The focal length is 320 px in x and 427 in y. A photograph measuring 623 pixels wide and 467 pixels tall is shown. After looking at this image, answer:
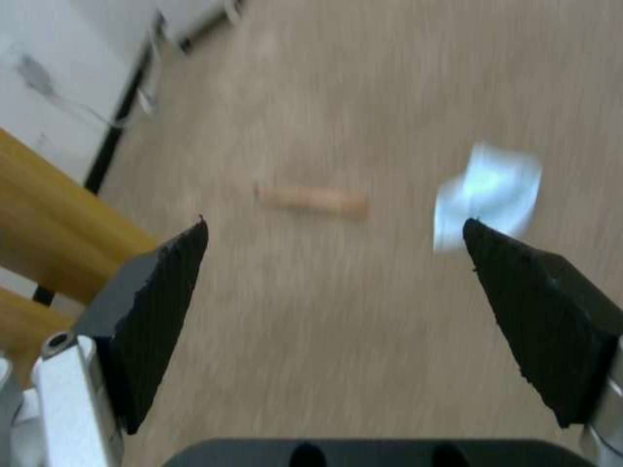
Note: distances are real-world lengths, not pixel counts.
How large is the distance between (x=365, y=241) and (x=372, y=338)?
3.61 inches

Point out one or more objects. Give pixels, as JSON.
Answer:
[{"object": "stick", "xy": [311, 199]}]

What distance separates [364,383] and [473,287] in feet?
0.440

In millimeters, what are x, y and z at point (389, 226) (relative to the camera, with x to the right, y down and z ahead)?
(94, -5, 383)

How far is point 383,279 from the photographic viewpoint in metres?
0.366

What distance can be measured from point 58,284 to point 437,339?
57.4cm

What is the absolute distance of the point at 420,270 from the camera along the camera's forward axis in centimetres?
34.5

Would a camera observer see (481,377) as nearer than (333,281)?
Yes

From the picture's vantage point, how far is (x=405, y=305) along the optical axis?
341mm

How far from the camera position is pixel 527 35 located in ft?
1.204

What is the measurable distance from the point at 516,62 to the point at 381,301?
0.856ft

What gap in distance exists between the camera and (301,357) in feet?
1.283

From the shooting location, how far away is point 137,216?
0.785 meters

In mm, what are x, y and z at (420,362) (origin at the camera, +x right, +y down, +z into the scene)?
(108, 98, 314)

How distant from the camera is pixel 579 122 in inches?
12.07

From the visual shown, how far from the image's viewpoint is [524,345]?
0.311 ft
